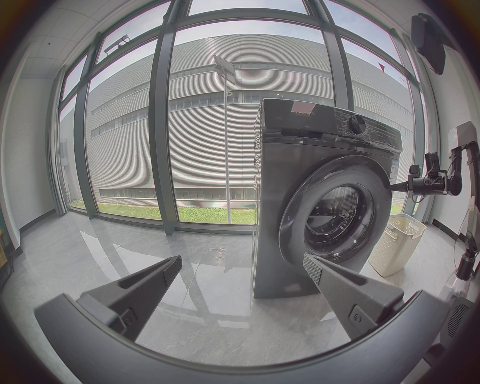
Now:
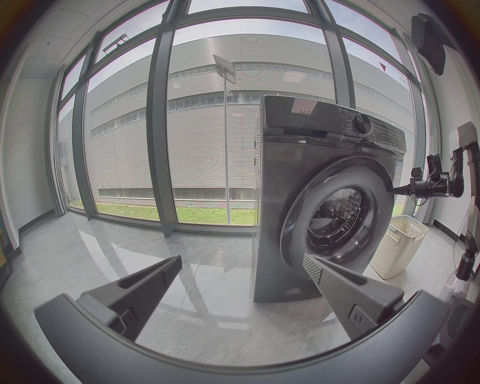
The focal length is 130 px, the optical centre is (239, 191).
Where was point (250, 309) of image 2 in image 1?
[250, 306]
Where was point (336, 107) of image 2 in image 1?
[331, 109]
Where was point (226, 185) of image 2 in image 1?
[227, 185]
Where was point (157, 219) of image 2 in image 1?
[159, 218]
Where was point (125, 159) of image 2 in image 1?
[127, 159]
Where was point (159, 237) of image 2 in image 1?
[160, 235]
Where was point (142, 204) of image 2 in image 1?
[142, 204]
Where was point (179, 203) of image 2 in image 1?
[179, 203]
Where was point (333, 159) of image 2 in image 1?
[330, 159]
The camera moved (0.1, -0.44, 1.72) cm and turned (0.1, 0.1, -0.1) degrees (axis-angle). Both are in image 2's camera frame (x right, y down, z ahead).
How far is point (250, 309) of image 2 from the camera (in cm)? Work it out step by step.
Match in image 1: (250, 306)
Lens distortion: too large to triangulate
Estimated depth ≈ 48.4 cm
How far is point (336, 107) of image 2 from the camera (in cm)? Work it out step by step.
Match in image 1: (331, 109)
Lens distortion: too large to triangulate
Estimated depth ≈ 25.9 cm
